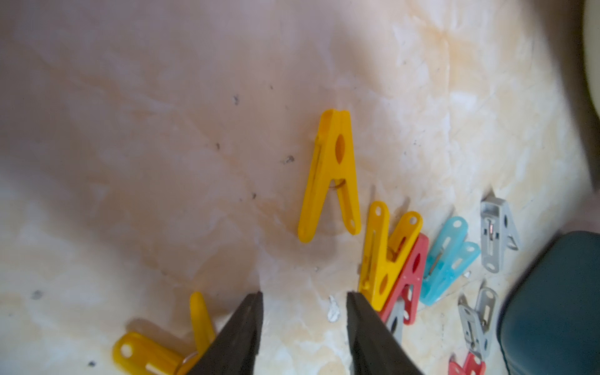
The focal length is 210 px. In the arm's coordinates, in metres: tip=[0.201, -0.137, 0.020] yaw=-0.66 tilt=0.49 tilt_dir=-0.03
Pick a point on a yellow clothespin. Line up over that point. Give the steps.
Yellow clothespin: at (332, 166)
Spot straight below the gripper: (293, 288)
Gap right in the picture: about 0.014 m
Gap up in the picture: about 0.058 m
Picture right, in the arm's axes = (cos(yaw), sin(yaw)) = (cos(-0.66), sin(-0.66)) = (0.790, -0.613)
Picture up, in the arm's axes = (-sin(yaw), cos(yaw)) = (0.613, 0.790)
Move = gap right * picture right + gap up * picture up = 0.014 * (0.790, -0.613) + 0.058 * (0.613, 0.790) = (0.047, 0.037) m
New position = tip + move = (0.201, -0.137) + (0.047, 0.037) = (0.248, -0.100) m
Length of the move = sqrt(0.047^2 + 0.037^2) = 0.060 m
Already lined up (within 0.02 m)? 0.060 >= 0.02, so no
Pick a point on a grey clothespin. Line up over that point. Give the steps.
Grey clothespin: at (498, 229)
Spot straight below the gripper: (293, 288)
Gap right in the picture: about 0.149 m
Gap up in the picture: about 0.010 m
Picture right, in the arm's axes = (cos(yaw), sin(yaw)) = (cos(-0.66), sin(-0.66)) = (0.790, -0.613)
Picture up, in the arm's axes = (-sin(yaw), cos(yaw)) = (0.613, 0.790)
Move = gap right * picture right + gap up * picture up = 0.149 * (0.790, -0.613) + 0.010 * (0.613, 0.790) = (0.124, -0.083) m
New position = tip + move = (0.201, -0.137) + (0.124, -0.083) = (0.325, -0.220) m
Length of the move = sqrt(0.124^2 + (-0.083)^2) = 0.149 m
Already lined up (within 0.02 m)? 0.149 >= 0.02, so no
